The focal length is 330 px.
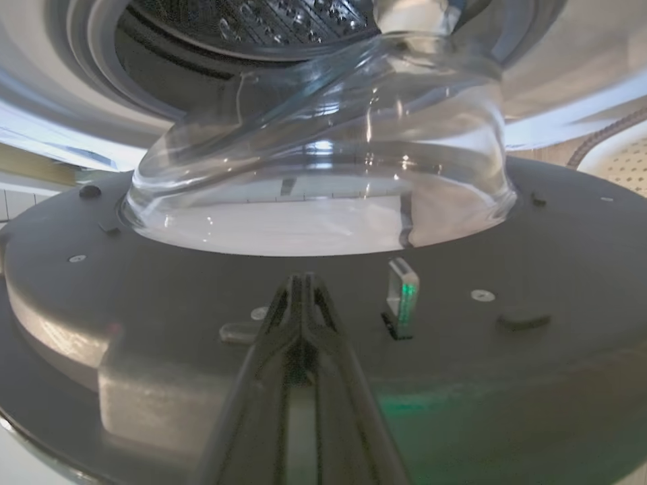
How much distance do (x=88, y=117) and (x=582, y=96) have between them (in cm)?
46.7

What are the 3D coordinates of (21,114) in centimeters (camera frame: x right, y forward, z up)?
(-23.8, 25.0, 10.2)

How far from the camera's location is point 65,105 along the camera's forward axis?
10.39 inches

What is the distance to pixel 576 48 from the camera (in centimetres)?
26.8

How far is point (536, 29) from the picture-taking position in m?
0.248

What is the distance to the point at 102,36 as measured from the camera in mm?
219

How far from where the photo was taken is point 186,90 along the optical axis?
315mm

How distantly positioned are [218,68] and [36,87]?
0.515 ft

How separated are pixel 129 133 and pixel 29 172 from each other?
0.282 meters

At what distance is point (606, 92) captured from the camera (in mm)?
328

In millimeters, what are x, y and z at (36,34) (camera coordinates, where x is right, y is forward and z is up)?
(-179, 199, 131)

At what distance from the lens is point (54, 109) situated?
26.1 cm

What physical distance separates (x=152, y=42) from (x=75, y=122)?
0.101m

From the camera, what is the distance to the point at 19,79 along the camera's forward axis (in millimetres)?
222

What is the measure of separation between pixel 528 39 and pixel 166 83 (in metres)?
0.293

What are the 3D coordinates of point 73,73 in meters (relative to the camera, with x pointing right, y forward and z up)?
(-0.183, 0.238, 0.125)

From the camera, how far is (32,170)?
475 mm
